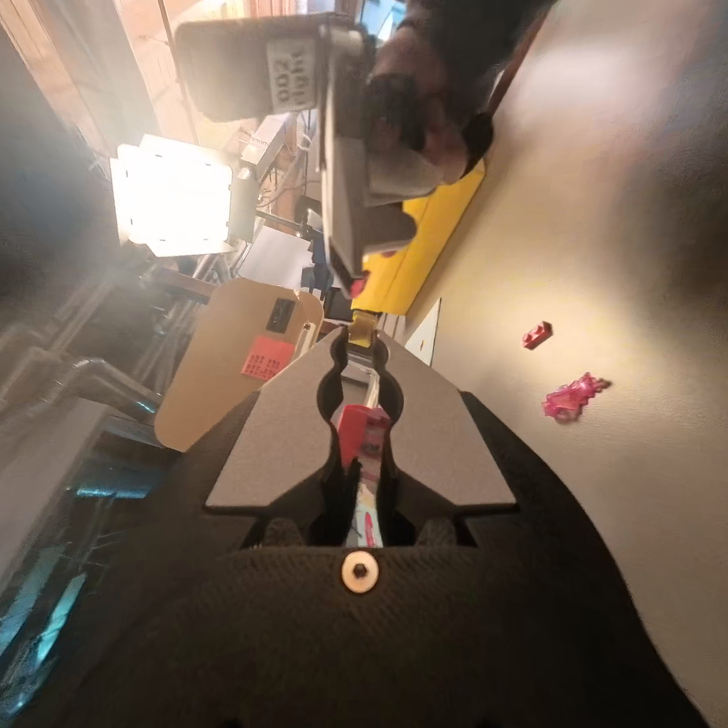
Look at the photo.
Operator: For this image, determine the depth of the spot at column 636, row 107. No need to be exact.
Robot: 15 cm
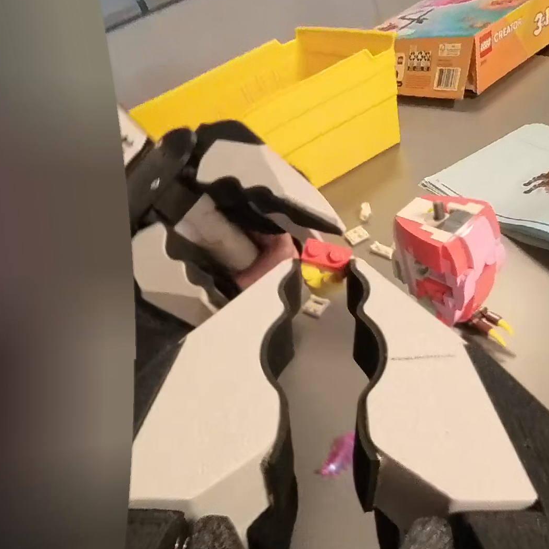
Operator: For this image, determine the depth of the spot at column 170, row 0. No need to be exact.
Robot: 262 cm
